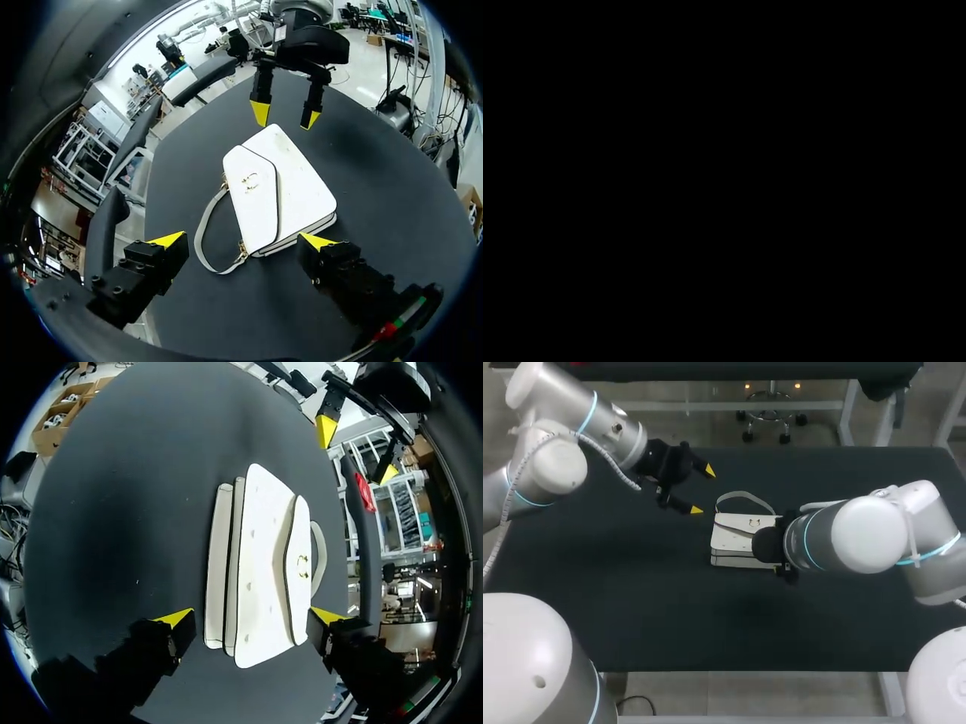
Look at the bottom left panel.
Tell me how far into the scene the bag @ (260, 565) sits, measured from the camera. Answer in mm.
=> 149 millimetres.
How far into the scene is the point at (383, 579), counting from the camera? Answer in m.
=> The camera is 1.257 metres from the point at (383, 579).
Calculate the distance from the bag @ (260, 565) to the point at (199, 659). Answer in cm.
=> Just about 12.8 centimetres.
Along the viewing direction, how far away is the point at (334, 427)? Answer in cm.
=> About 13.0 centimetres.
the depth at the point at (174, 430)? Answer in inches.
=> Around 6.9 inches.
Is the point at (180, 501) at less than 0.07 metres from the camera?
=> No
